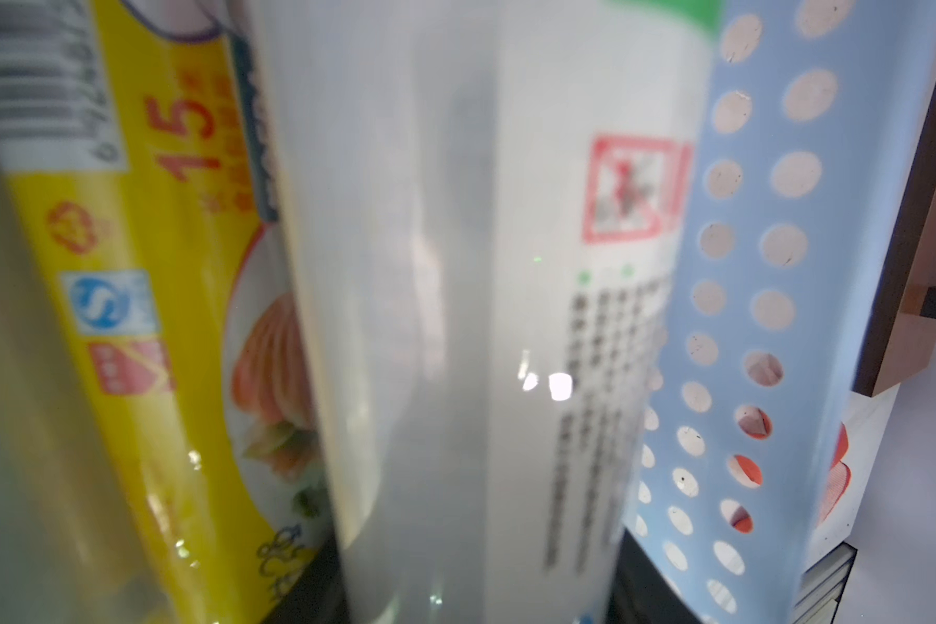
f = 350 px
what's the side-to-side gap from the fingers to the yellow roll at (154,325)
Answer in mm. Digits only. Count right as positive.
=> -54
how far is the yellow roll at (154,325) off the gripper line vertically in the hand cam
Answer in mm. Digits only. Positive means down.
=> -60
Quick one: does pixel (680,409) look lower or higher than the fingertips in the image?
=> higher
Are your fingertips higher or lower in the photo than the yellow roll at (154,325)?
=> lower
